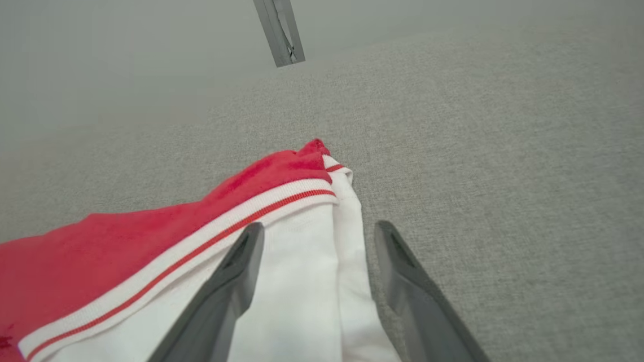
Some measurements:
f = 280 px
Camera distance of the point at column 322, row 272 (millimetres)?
119 mm or so.
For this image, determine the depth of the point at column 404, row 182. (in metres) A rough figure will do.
Roughly 0.16 m from the viewpoint.
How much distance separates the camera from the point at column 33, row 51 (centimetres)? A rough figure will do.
Looks like 53 cm.
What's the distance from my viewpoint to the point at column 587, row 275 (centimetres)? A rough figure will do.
I'd estimate 11 cm.
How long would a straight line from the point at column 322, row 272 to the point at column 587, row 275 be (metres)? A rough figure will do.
About 0.11 m.
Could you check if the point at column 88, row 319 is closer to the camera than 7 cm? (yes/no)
No
